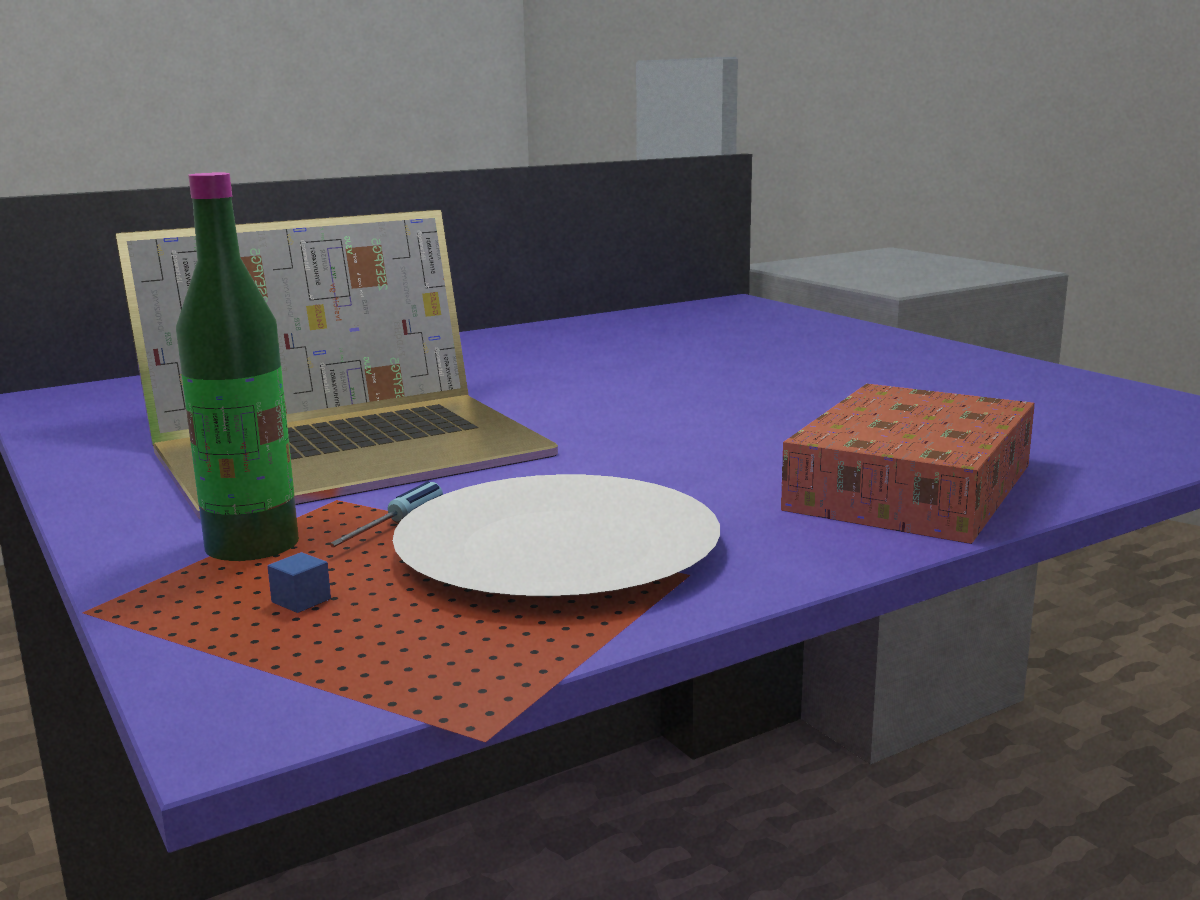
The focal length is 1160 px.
Which is closest to the camera between the laptop at column 336, row 352 and the screwdriver at column 399, row 507?
(1) the screwdriver (2) the laptop
1
Which is closest to the camera between the point at column 459, row 774 and the point at column 1039, row 477?
(1) the point at column 1039, row 477 (2) the point at column 459, row 774
1
Which is closest to the camera between the point at column 579, row 757 and the bottle at column 233, row 392?
(1) the point at column 579, row 757 (2) the bottle at column 233, row 392
2
Which is closest to the camera between the point at column 304, row 337 and the box at column 909, row 461?
(1) the point at column 304, row 337 (2) the box at column 909, row 461
2
Which is closest to the camera between the point at column 870, row 777 and the point at column 439, row 371?
(1) the point at column 439, row 371 (2) the point at column 870, row 777
1
Depth of the point at column 515, row 518 from the viewer?
(1) 1.00 metres (2) 1.48 metres (3) 3.26 metres (4) 2.20 metres
1
Q: distance between the bottle at column 233, row 392 and the screwdriver at column 399, row 507?
(1) 0.10 metres (2) 0.18 metres
2
